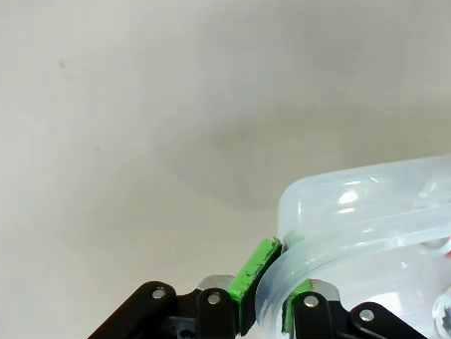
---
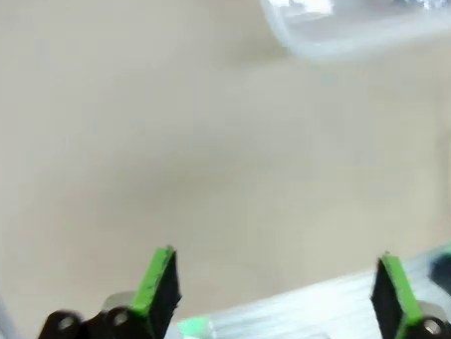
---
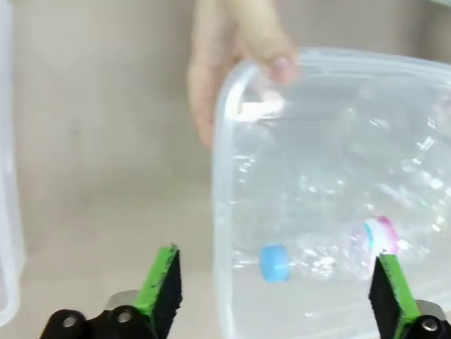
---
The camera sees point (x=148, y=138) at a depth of 37.1 centimetres.
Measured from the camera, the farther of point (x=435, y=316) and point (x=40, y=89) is point (x=40, y=89).
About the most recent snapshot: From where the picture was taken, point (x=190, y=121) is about 37.8 centimetres away.
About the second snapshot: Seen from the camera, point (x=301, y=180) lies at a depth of 45.6 centimetres.
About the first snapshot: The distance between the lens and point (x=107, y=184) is 35.9 centimetres.
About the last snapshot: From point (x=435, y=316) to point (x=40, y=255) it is 38.8 centimetres.
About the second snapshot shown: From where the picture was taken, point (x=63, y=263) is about 45.4 centimetres away.
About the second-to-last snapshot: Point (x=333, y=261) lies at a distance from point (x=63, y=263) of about 38.2 centimetres.
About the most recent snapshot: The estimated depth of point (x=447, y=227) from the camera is 32.1 centimetres.
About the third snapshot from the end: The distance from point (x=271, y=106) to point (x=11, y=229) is 33.5 centimetres.
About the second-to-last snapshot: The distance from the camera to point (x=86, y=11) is 38.2 centimetres.
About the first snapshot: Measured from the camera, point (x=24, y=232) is 38.1 centimetres away.
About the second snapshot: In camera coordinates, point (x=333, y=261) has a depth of 49.1 centimetres.
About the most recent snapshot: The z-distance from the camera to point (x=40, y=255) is 36.2 centimetres.
